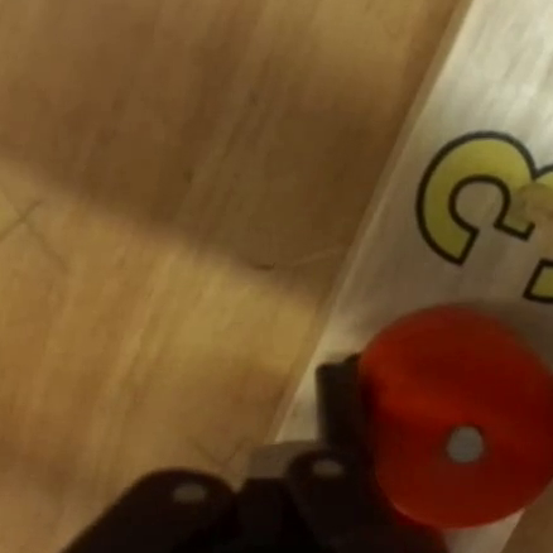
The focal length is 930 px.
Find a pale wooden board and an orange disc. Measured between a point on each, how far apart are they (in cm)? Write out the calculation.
Pale wooden board: at (530, 82), depth ≈ 16.3 cm
Orange disc: at (463, 398), depth ≈ 15.7 cm
Gap in the image plane ≈ 5.7 cm
Depth gap = 16.3 − 15.7 = 0.6 cm
Total distance = √(gap in the image plane² + depth gap²) = √(5.7² + 0.6²) = 5.7 cm
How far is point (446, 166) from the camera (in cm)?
16.7
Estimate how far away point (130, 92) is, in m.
0.17
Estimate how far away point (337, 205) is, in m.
0.18
